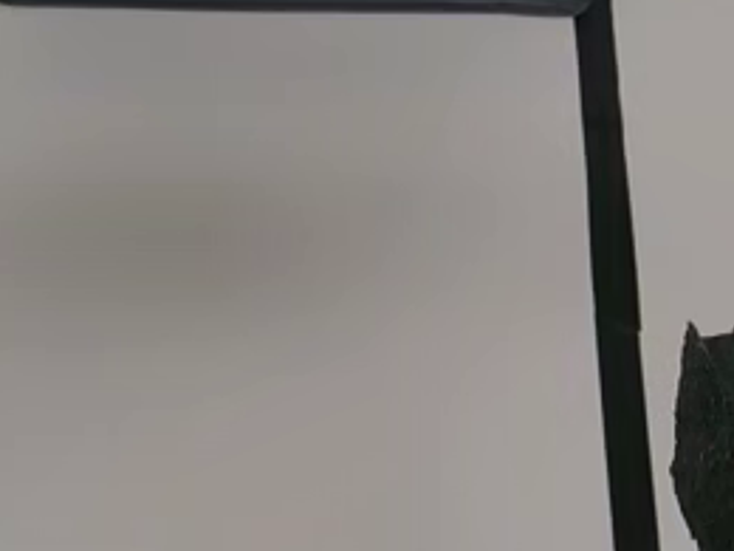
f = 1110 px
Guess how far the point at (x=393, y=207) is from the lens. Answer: about 492 millimetres
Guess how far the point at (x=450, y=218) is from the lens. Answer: about 490 millimetres
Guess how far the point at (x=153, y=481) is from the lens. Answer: about 439 millimetres
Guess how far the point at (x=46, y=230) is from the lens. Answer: about 487 millimetres
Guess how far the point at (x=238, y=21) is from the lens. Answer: about 537 millimetres
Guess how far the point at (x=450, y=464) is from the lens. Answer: about 442 millimetres
